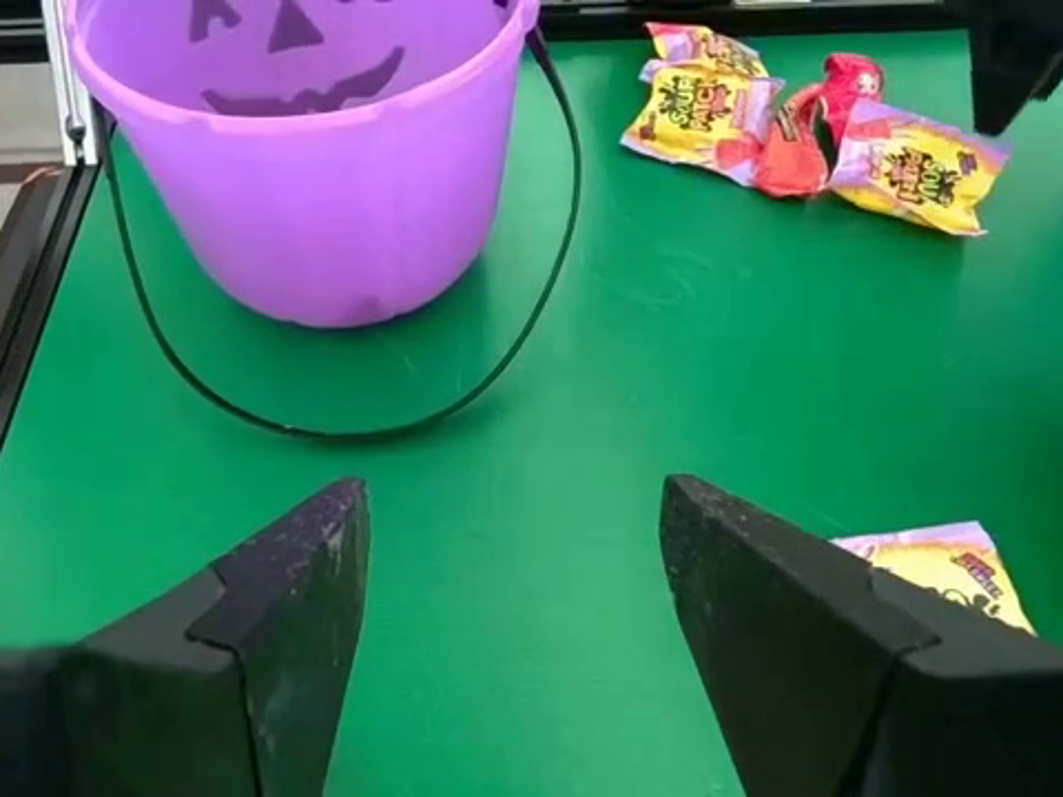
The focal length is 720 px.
- The yellow candy packet at (700, 122) and the purple bucket: which one is nearer to the camera? Reply in plain English.
- The purple bucket, by the look of it.
- With the gripper opened to 3 cm, will the yellow candy packet at (700, 122) fit between the fingers? Answer yes or no.
- No
